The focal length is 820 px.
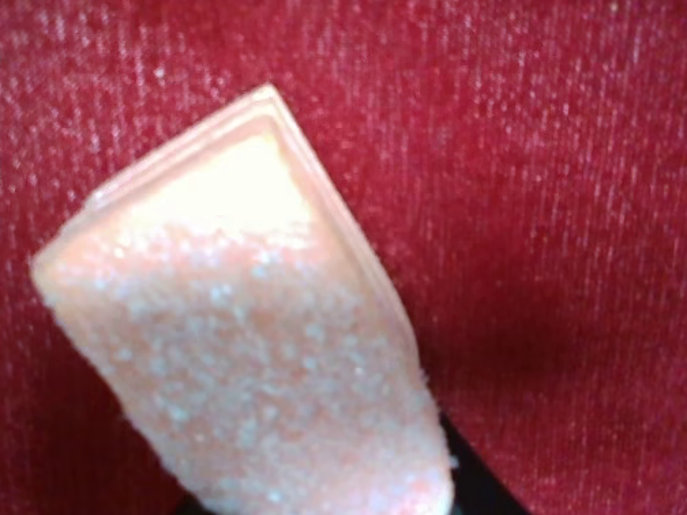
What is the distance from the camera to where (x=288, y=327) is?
3.23 inches

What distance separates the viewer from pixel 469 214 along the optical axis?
113 millimetres

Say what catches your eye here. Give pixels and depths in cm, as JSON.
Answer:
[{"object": "block", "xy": [254, 397], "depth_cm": 8.3}]

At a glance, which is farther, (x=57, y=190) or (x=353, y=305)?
(x=57, y=190)

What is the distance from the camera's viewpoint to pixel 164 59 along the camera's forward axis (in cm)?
10.4

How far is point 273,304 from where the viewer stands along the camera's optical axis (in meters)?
0.082

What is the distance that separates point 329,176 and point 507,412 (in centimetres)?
4.5

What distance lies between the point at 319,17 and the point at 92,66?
0.097 feet

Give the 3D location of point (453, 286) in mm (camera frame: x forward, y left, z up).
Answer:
(116, -15, -4)

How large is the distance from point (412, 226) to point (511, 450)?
3.9 cm

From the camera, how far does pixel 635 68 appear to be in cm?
11.0

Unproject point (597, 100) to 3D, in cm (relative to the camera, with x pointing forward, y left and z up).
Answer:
(11.1, -3.3, 2.1)

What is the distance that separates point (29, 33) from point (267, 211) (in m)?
0.045

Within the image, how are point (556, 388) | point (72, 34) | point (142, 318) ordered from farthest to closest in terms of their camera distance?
1. point (556, 388)
2. point (72, 34)
3. point (142, 318)

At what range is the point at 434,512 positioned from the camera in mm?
87

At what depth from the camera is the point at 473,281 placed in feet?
0.380

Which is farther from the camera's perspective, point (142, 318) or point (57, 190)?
point (57, 190)

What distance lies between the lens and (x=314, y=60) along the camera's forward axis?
10.5 centimetres
